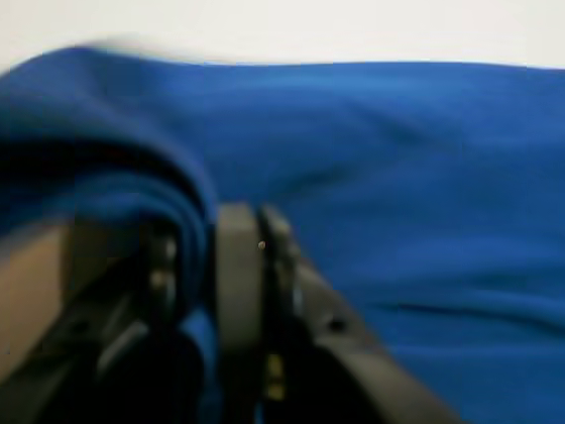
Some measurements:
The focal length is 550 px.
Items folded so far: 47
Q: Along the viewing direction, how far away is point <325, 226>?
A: 18.9 cm
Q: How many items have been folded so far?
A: 47 items
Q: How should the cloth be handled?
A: Grip it gently and lift slowly so it doesn't snag or slip.
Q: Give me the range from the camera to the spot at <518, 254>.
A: 20.1 cm
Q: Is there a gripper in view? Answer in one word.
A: Yes
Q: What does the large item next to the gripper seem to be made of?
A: It seems to be made of soft fabric.
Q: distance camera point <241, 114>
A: 18.9 cm
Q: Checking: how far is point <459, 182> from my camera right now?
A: 20.2 cm
